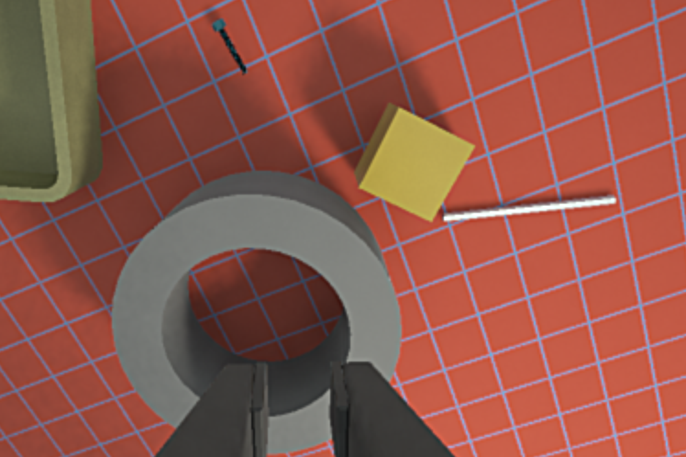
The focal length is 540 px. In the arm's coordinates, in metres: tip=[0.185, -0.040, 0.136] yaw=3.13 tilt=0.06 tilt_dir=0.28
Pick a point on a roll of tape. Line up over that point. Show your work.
Roll of tape: at (266, 219)
Going straight down, the gripper lands at: (308, 236)
Offset right in the image ≈ -0.015 m
Offset up in the image ≈ 0.007 m
Image right, in the arm's axes = (cos(yaw), sin(yaw)) = (cos(3.13), sin(3.13)) = (-1.000, 0.012)
Image up, in the arm's axes = (-sin(yaw), cos(yaw)) = (-0.012, -1.000)
Move = offset right · image right + offset up · image up = -0.015 · (-1.000, 0.012) + 0.007 · (-0.012, -1.000) = (0.015, -0.007) m
New position = tip + move = (0.185, -0.040) + (0.015, -0.007) = (0.200, -0.047) m
Distance to move = √(0.015² + (-0.007)²) = 0.017 m
Lined up to begin with (within 0.02 m)? 0.017 < 0.02, so yes
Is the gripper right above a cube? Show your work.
Cube: at (411, 162)
Going straight down, the gripper lands at: (308, 236)
Offset right in the image ≈ 0.039 m
Offset up in the image ≈ 0.023 m
Image right, in the arm's axes = (cos(yaw), sin(yaw)) = (cos(3.13), sin(3.13)) = (-1.000, 0.012)
Image up, in the arm's axes = (-sin(yaw), cos(yaw)) = (-0.012, -1.000)
Move = offset right · image right + offset up · image up = 0.039 · (-1.000, 0.012) + 0.023 · (-0.012, -1.000) = (-0.039, -0.023) m
New position = tip + move = (0.185, -0.040) + (-0.039, -0.023) = (0.146, -0.063) m
Distance to move = √((-0.039)² + (-0.023)²) = 0.045 m
Lined up (within 0.02 m)? 0.045 ≥ 0.02, so no
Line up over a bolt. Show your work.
Bolt: at (222, 32)
Going straight down, the gripper lands at: (308, 236)
Offset right in the image ≈ -0.034 m
Offset up in the image ≈ 0.070 m
Image right, in the arm's axes = (cos(yaw), sin(yaw)) = (cos(3.13), sin(3.13)) = (-1.000, 0.012)
Image up, in the arm's axes = (-sin(yaw), cos(yaw)) = (-0.012, -1.000)
Move = offset right · image right + offset up · image up = -0.034 · (-1.000, 0.012) + 0.070 · (-0.012, -1.000) = (0.033, -0.070) m
New position = tip + move = (0.185, -0.040) + (0.033, -0.070) = (0.218, -0.110) m
Distance to move = √(0.033² + (-0.070)²) = 0.077 m
Lined up to begin with (within 0.02 m)? 0.077 ≥ 0.02, so no
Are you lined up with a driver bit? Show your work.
Driver bit: at (529, 208)
Going straight down, the gripper lands at: (308, 236)
Offset right in the image ≈ 0.095 m
Offset up in the image ≈ -0.001 m
Image right, in the arm's axes = (cos(yaw), sin(yaw)) = (cos(3.13), sin(3.13)) = (-1.000, 0.012)
Image up, in the arm's axes = (-sin(yaw), cos(yaw)) = (-0.012, -1.000)
Move = offset right · image right + offset up · image up = 0.095 · (-1.000, 0.012) + (-0.001) · (-0.012, -1.000) = (-0.095, 0.002) m
New position = tip + move = (0.185, -0.040) + (-0.095, 0.002) = (0.090, -0.038) m
Distance to move = √((-0.095)² + 0.002²) = 0.095 m
Lined up (within 0.02 m)? 0.095 ≥ 0.02, so no
